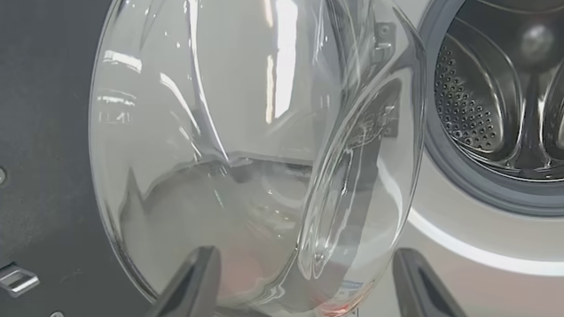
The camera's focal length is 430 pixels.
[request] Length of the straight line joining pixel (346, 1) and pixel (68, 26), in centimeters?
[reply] 17.2 cm
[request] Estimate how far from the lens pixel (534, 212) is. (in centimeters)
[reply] 50.3 cm
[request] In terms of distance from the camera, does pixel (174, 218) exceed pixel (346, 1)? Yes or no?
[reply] No
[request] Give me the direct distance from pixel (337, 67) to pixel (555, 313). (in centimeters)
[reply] 47.2 cm
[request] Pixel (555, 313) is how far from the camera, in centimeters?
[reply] 51.2 cm
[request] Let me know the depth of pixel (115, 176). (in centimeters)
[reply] 21.9 cm
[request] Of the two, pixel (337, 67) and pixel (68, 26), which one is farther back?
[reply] Pixel (337, 67)
